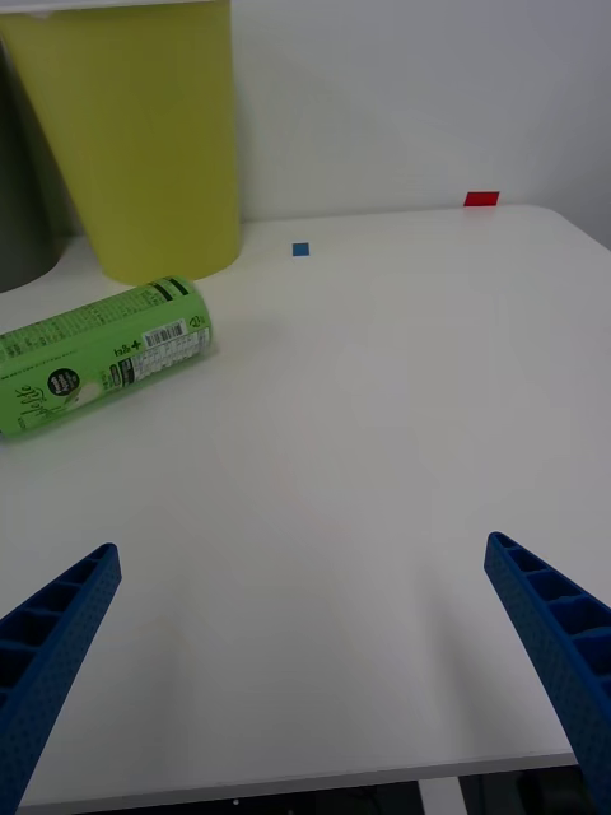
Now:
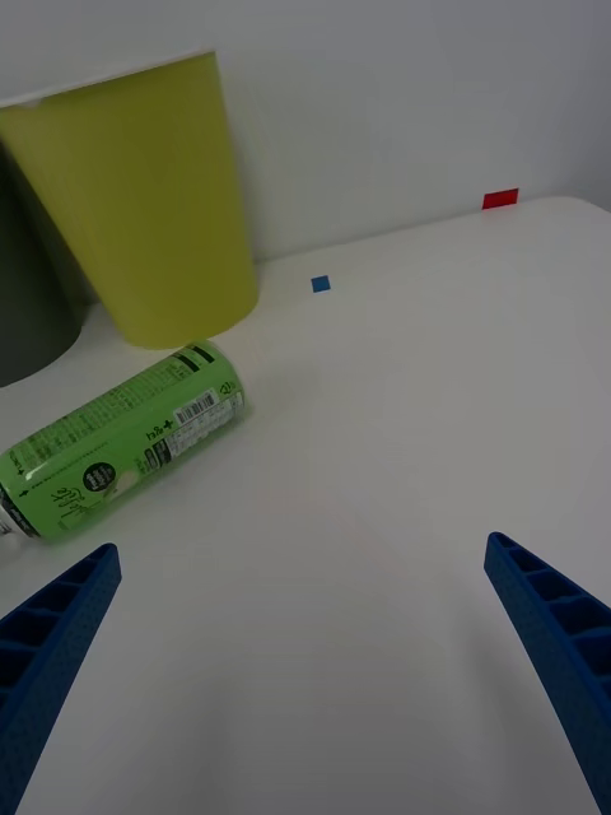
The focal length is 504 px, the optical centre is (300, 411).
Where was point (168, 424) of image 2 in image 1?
[136, 345]
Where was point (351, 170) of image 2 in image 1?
[346, 146]
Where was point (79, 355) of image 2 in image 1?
[55, 281]
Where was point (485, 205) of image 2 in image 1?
[467, 202]
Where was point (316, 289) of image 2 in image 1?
[295, 254]
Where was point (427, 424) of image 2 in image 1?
[376, 381]
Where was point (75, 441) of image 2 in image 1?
[45, 344]
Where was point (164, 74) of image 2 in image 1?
[178, 11]
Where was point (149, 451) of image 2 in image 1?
[114, 367]
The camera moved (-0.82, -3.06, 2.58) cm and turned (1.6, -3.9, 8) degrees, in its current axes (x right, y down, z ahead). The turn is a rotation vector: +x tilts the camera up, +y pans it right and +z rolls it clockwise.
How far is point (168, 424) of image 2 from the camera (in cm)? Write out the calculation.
Match in image 1: (136, 345)
Lens distortion: small
Without the rotation = (136, 345) rotated by (-1.6, 3.9, -8) degrees = (167, 381)
Disparity in y = 381 - 424 = -43 px
Pixels from centre = 381 - 411 = -30 px
Depth = (focal length * move down - pixels from centre * move ahead) / disparity = (504 * (-3.06) - (-30) * 2.58) / (-43) = (-1542.24 - (-77.4)) / (-43) = -1464.84 / (-43) = 34.1 cm
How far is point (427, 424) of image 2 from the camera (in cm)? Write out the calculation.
Match in image 1: (376, 381)
Lens distortion: small
Without the rotation = (376, 381) rotated by (-1.6, 3.9, -8) degrees = (407, 382)
Disparity in y = 382 - 424 = -42 px
Pixels from centre = 382 - 411 = -29 px
Depth = (focal length * move down - pixels from centre * move ahead) / disparity = (504 * (-3.06) - (-29) * 2.58) / (-42) = (-1542.24 - (-74.82)) / (-42) = -1467.42 / (-42) = 34.9 cm
